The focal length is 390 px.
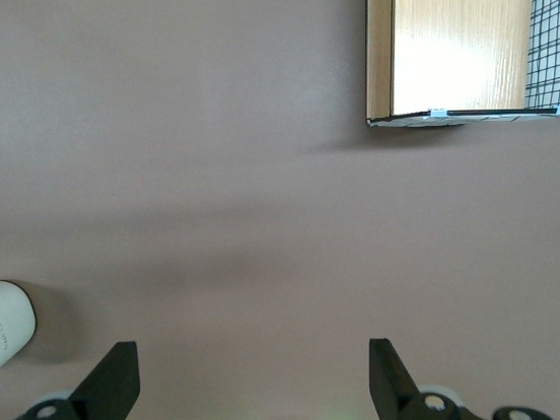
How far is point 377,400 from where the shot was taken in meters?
0.12

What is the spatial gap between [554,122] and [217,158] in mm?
536

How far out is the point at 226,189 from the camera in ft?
2.06

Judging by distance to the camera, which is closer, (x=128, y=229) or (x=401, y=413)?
(x=401, y=413)

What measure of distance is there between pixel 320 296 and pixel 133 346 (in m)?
0.54

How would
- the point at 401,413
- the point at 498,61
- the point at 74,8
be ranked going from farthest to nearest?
the point at 74,8
the point at 498,61
the point at 401,413

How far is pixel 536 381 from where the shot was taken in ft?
2.25

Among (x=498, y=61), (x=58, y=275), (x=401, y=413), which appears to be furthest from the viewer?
(x=58, y=275)

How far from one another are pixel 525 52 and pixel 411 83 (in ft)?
0.45

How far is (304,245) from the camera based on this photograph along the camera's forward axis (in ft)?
2.12

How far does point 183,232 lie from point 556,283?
0.63 metres

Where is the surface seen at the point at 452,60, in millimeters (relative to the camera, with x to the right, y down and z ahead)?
(197, -170, 437)

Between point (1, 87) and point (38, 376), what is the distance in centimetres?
49.4

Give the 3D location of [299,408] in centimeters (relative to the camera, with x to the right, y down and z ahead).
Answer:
(3.5, 35.3, 69.9)

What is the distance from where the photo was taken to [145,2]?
0.58 m

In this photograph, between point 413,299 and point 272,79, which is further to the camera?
point 413,299

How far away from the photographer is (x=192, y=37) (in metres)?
0.59

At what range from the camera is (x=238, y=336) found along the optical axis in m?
0.67

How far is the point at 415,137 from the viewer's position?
0.61 metres

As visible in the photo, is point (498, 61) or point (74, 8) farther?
point (74, 8)

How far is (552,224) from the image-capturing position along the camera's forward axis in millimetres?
636

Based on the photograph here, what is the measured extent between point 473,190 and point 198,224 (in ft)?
1.47

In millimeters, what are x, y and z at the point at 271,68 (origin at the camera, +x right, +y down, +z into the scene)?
(-13, -217, 595)
